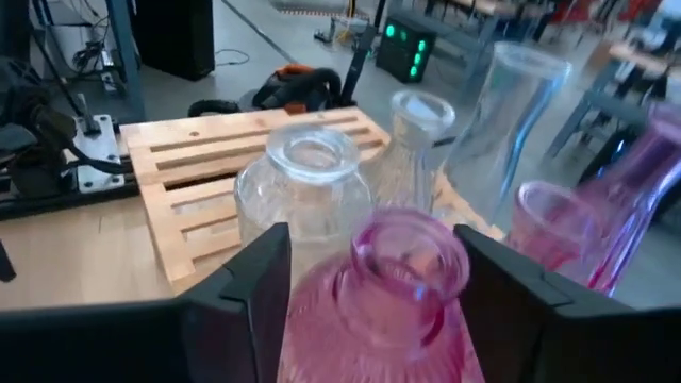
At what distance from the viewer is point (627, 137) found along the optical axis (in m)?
2.149

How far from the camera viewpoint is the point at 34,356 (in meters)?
0.035

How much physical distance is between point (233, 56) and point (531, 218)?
320.6 centimetres

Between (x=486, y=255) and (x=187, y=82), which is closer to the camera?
(x=486, y=255)

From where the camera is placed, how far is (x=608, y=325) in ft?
0.174

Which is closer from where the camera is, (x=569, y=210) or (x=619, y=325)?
(x=619, y=325)

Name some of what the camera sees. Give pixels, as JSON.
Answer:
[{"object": "squat clear vase", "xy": [306, 183]}, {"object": "ribbed pink vase", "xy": [399, 282]}]

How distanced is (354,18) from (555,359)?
4377 mm

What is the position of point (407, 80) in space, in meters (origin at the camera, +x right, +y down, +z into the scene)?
(0.649, -1.032, 3.276)

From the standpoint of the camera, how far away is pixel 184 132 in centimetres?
32.3

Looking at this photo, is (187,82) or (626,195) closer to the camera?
(626,195)

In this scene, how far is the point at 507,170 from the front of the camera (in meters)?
0.241

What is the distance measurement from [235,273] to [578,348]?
6.3 centimetres

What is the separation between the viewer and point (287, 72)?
1.500 meters

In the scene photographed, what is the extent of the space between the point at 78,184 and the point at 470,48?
3.270 metres

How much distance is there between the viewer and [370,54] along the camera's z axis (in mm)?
3657

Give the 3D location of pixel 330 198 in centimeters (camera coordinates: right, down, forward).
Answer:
(-0.4, 0.4, 16.1)

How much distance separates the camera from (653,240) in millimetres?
2159
